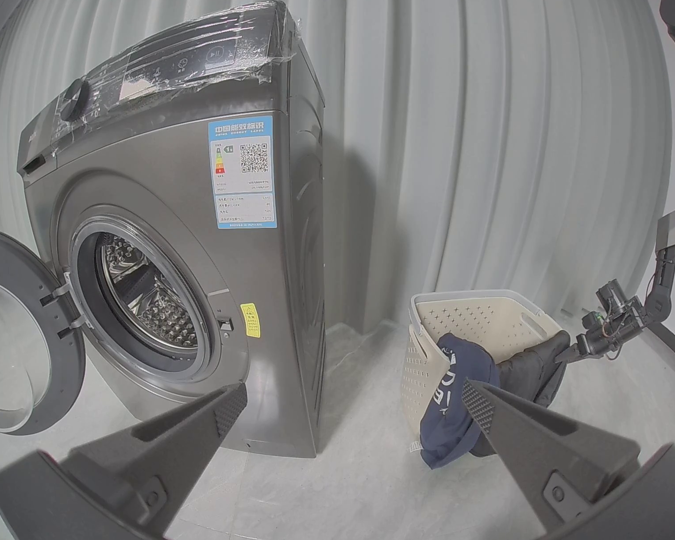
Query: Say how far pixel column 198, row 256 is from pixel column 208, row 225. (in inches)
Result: 1.9 inches
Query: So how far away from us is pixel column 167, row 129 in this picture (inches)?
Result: 7.3 inches
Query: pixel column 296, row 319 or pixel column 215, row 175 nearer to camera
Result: Pixel column 215, row 175
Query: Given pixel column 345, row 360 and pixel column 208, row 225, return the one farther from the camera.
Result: Pixel column 345, row 360
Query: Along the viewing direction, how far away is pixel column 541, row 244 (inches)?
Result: 31.1 inches
